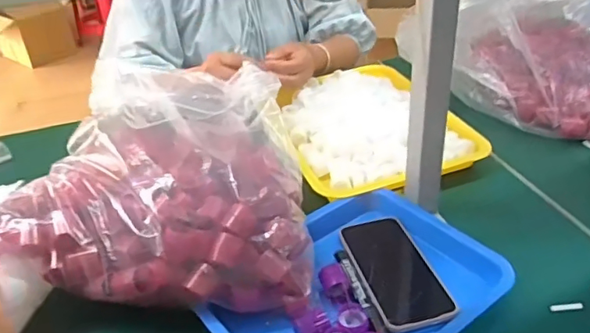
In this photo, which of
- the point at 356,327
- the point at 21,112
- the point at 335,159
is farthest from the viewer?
the point at 21,112

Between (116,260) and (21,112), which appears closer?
(116,260)

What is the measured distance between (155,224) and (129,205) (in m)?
0.040

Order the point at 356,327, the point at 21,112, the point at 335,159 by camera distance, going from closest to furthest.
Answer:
the point at 356,327, the point at 335,159, the point at 21,112

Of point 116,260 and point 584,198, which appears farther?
point 584,198

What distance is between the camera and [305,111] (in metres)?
0.836

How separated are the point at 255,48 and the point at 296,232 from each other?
1.956 feet

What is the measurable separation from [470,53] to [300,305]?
50.7 centimetres

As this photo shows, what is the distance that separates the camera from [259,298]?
1.719 feet

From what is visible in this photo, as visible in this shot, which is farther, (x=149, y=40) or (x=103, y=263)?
(x=149, y=40)

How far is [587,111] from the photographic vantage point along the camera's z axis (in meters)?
0.762

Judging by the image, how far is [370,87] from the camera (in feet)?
2.754

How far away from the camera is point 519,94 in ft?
2.631

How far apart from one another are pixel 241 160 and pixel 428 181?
225 millimetres

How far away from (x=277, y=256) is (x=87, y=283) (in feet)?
0.608

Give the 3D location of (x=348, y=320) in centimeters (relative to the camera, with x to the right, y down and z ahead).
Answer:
(5.2, 14.9, 50.6)

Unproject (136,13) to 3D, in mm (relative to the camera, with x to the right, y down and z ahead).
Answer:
(-291, -280, 982)

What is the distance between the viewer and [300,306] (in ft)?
1.731

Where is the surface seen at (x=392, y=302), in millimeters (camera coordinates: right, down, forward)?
(137, 191, 737)

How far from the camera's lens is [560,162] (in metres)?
0.790

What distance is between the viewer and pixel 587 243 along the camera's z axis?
2.032 feet

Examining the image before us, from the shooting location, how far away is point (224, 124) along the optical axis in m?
0.761

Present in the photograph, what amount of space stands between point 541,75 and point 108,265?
645mm
